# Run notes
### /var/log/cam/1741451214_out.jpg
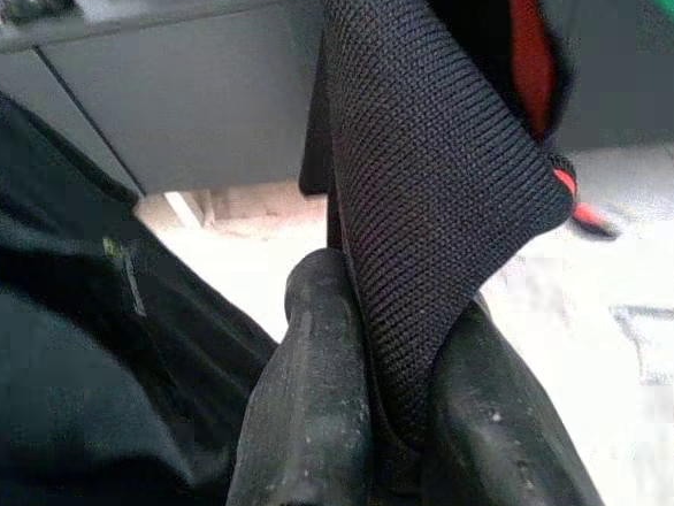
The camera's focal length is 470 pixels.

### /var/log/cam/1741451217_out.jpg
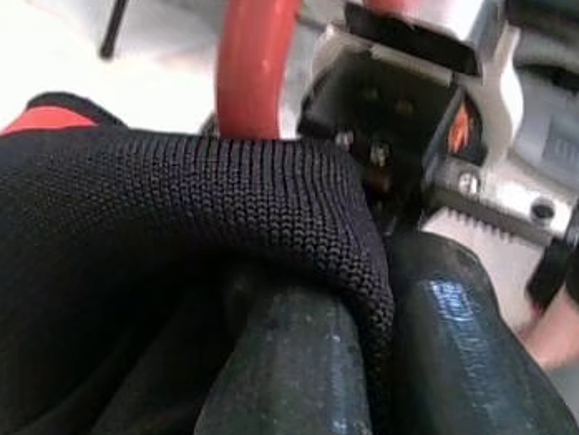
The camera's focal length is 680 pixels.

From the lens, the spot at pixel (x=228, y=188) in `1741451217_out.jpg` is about 8 centimeters away.
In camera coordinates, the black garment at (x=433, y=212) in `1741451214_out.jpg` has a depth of 6 centimeters.
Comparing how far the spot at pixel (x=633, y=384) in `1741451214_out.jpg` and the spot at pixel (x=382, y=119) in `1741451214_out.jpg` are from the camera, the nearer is the spot at pixel (x=382, y=119) in `1741451214_out.jpg`.
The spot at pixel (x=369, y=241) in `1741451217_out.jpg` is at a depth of 7 centimeters.
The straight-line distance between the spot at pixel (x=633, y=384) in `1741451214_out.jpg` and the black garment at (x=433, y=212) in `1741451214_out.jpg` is 86 centimeters.
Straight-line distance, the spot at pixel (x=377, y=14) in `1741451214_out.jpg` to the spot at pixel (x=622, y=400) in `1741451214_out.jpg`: 86 centimeters.
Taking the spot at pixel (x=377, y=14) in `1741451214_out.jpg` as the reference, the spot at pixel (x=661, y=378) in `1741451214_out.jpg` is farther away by 68 centimeters.
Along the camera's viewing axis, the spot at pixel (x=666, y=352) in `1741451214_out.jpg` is 77 centimeters out.
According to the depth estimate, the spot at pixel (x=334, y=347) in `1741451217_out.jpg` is 6 centimeters from the camera.
